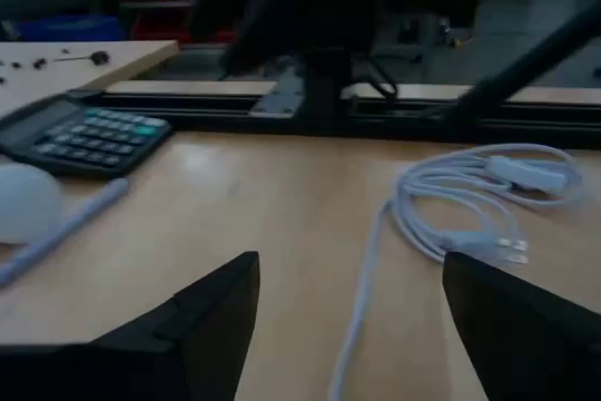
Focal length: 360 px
[request] Check whether the calculator lies right of the TCP.
a: No
b: Yes
[reply] a
[request] Check whether the pen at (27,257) lies right of the TCP.
a: Yes
b: No
[reply] b
[request] Determine if the end effector, advanced 200mm along its pointing direction, would still be short of the pen.
a: No
b: Yes
[reply] a
